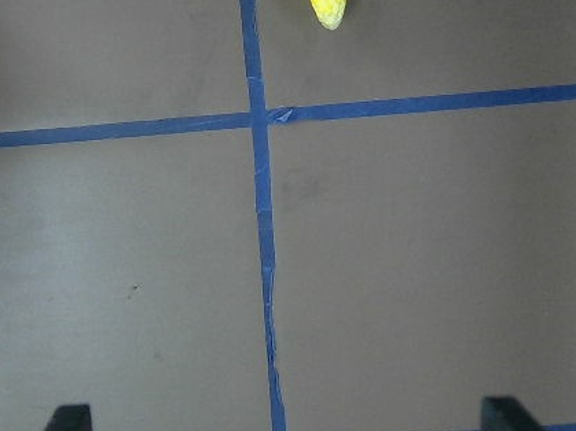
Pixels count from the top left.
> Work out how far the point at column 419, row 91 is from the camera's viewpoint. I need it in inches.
approx. 16.3 in
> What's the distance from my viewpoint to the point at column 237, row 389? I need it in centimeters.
approx. 45.6 cm
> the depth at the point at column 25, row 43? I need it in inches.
approx. 15.4 in
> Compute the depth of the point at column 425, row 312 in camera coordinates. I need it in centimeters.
approx. 45.0 cm
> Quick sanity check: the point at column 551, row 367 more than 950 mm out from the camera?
no
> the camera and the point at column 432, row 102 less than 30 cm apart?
no
